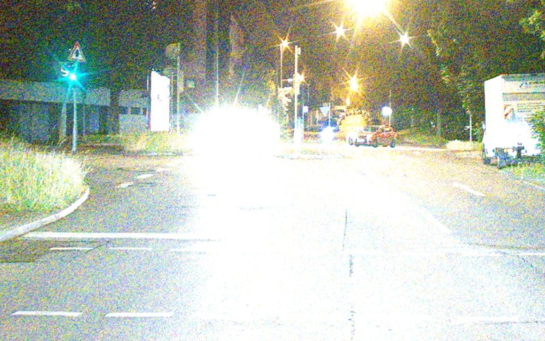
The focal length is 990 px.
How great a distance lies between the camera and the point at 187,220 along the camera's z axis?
1547 cm

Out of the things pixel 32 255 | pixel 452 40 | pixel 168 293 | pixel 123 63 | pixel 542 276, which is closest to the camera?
pixel 168 293

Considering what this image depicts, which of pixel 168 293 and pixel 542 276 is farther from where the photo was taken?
pixel 542 276

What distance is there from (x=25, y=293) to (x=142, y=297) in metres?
1.07

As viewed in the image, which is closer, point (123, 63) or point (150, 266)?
point (150, 266)

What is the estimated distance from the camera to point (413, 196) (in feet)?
66.9

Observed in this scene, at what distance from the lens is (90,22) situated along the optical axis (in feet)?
165

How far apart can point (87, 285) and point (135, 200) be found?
9.75 m

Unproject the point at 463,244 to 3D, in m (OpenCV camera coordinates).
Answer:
(2.42, 0.90, 12.40)

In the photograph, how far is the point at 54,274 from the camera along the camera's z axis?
10119 millimetres

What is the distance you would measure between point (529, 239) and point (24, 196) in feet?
25.6

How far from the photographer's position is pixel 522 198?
20.4 m

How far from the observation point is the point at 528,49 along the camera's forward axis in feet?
140

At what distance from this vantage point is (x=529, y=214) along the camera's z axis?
55.6 feet

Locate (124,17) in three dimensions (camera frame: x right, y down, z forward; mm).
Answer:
(-7217, -7167, 49108)

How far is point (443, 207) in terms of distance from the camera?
18.0 metres

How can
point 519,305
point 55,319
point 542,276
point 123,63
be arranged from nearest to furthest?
point 55,319
point 519,305
point 542,276
point 123,63

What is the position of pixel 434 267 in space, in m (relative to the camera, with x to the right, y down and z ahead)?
(1.75, 1.00, 10.57)

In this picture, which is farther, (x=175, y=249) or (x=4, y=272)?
(x=175, y=249)

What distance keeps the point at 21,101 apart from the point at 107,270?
5052 cm

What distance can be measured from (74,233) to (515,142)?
20641 mm

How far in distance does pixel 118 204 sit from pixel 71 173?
1277 millimetres

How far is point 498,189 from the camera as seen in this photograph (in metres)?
23.4
